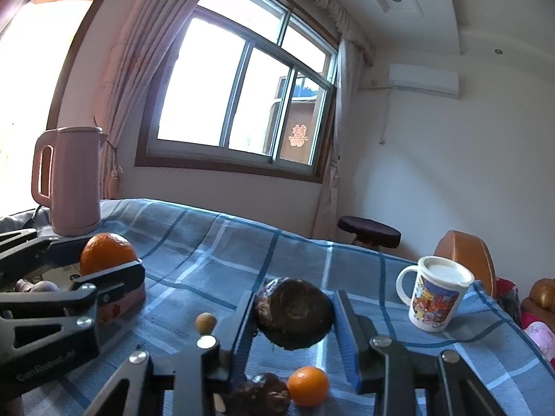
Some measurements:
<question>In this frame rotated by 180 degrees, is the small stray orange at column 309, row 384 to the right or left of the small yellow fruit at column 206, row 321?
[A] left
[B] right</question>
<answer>[A] left</answer>
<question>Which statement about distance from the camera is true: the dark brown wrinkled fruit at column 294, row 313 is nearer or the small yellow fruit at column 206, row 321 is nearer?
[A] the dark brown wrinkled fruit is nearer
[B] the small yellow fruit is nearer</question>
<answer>[A] the dark brown wrinkled fruit is nearer</answer>
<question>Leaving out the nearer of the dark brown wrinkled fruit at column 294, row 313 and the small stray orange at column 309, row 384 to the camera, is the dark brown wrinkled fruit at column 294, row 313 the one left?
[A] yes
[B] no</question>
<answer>[B] no</answer>
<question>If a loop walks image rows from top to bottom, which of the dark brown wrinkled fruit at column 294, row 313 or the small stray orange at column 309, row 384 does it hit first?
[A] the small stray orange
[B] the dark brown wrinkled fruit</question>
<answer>[B] the dark brown wrinkled fruit</answer>
